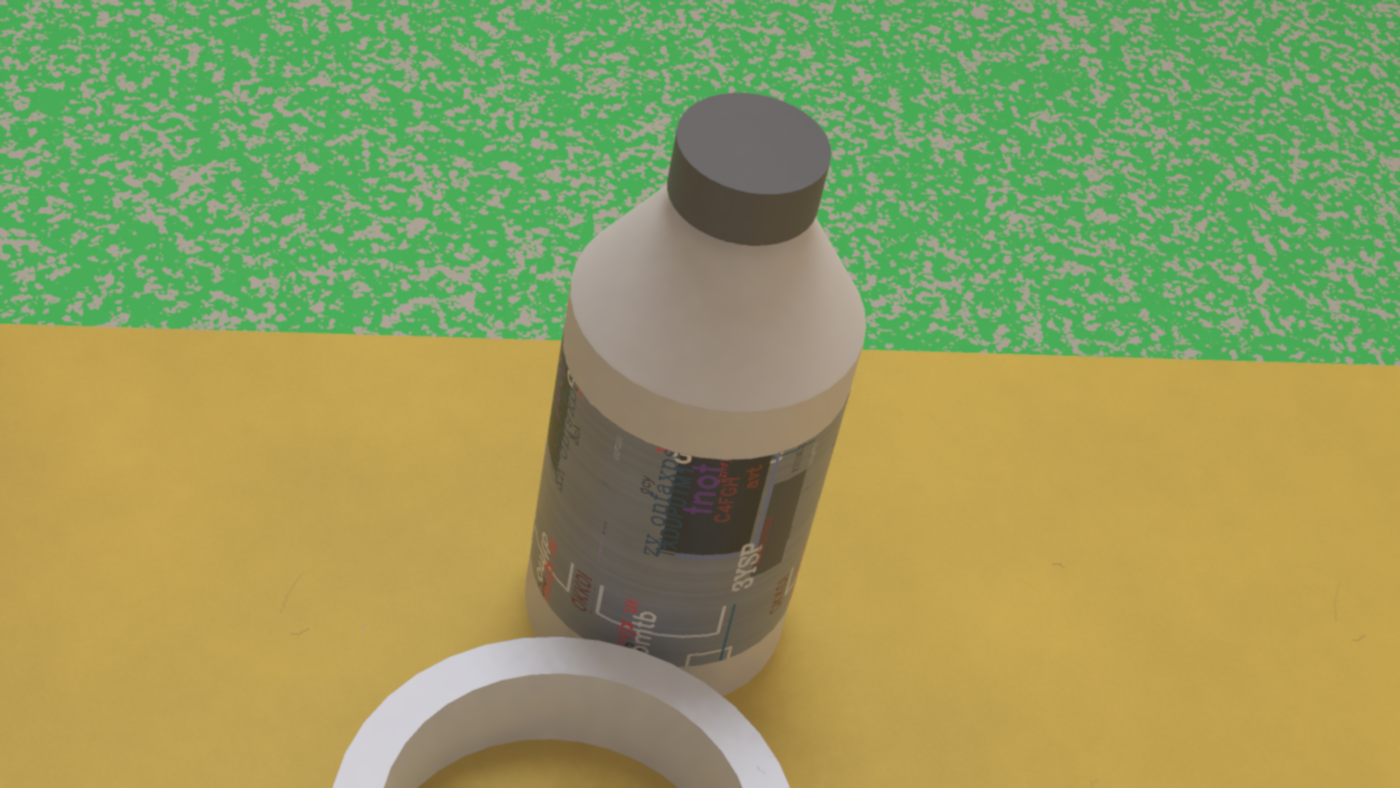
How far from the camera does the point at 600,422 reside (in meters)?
0.450

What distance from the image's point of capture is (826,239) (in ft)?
1.466

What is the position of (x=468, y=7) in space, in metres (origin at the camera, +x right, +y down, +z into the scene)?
(-0.212, -0.354, 2.048)

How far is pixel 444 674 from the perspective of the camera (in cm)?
47.0

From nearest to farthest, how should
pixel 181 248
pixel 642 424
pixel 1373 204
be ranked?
1. pixel 642 424
2. pixel 181 248
3. pixel 1373 204

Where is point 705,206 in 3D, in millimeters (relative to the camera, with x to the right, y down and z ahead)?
(1, -35, 421)

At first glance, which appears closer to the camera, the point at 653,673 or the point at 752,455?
the point at 752,455

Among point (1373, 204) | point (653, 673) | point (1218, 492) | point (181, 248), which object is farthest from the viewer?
point (1373, 204)

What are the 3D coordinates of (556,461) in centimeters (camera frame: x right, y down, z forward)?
(-3.0, 1.4, 47.4)

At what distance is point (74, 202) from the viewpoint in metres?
1.790

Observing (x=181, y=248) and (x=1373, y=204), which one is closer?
(x=181, y=248)

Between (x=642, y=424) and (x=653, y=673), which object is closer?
(x=642, y=424)

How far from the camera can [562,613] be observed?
495 millimetres

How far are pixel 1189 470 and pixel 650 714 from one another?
17.9cm

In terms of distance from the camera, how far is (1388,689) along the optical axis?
0.539 m

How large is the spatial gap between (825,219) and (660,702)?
1462 mm

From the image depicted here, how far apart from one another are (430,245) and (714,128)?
1.410m

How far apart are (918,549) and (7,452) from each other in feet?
0.718

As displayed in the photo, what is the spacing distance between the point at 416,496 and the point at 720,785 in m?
0.112

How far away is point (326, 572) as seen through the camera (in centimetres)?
51.5

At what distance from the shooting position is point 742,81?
6.670 feet

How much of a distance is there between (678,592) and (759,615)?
0.026 m

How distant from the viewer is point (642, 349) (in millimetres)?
435
